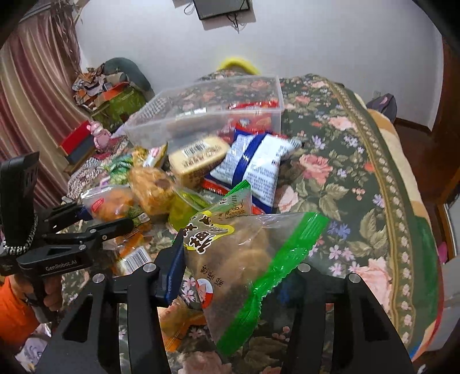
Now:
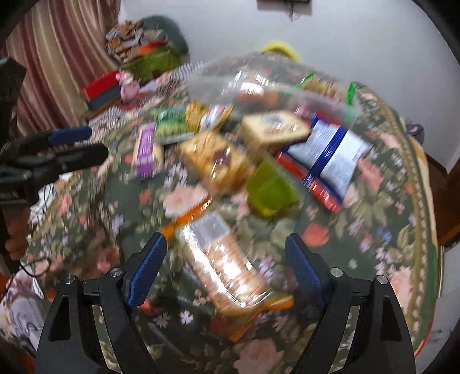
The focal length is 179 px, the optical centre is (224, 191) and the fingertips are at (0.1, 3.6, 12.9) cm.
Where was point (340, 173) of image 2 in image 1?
[259, 182]
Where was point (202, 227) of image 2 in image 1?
[131, 260]
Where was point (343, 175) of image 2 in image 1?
[263, 183]
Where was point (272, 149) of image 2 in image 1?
[195, 176]
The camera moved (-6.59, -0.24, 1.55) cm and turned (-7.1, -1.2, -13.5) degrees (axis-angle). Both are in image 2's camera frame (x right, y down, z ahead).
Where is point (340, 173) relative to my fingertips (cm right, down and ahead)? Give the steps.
Match in image 1: (259, 182)
Lens distortion: too large to triangulate
Depth by eye ≈ 13.1 cm
Right of the camera ≈ 10.1 cm
Down from the camera ≈ -1.5 cm
From the fingertips = (right, down, depth) - fingertips = (10.1, -1.5, 13.1) - (0.1, 3.6, 12.9) = (10.0, -5.1, 0.2) cm
Between the fingers? no
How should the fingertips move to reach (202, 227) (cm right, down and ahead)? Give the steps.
Match in image 1: (131, 260)
Lens distortion: too large to triangulate
Depth by eye ≈ 11.4 cm
Right of the camera = (x - centre x) · depth / focal length = (202 - 224) · 11.4 / 179 = -1.4 cm
Down from the camera = (y - centre y) · depth / focal length = (227 - 191) · 11.4 / 179 = 2.3 cm
From the fingertips = (right, down, depth) - fingertips = (-1.4, 2.3, 11.4) - (0.1, 3.6, 12.9) = (-1.5, -1.3, -1.5) cm
Between the fingers? maybe
